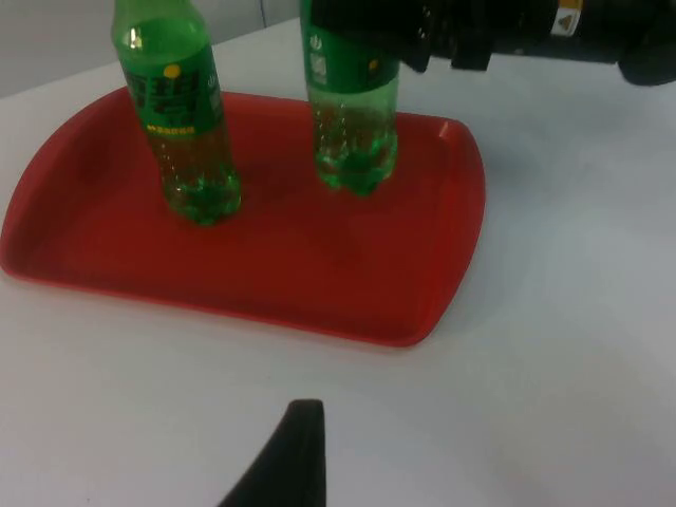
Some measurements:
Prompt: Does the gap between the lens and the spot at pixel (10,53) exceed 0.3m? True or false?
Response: True

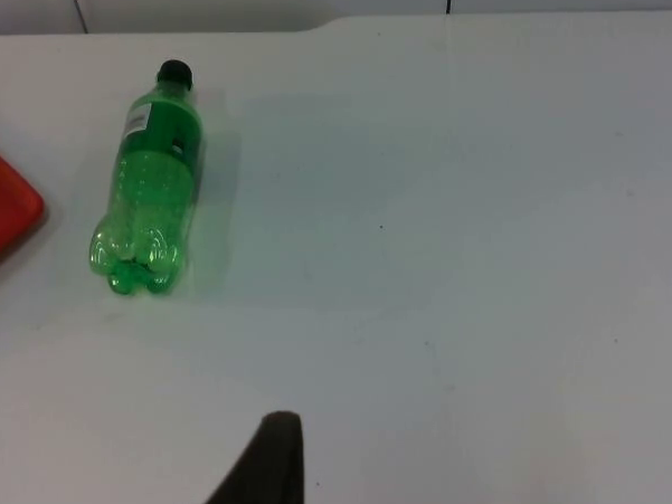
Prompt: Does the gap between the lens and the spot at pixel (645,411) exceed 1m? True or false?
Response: False

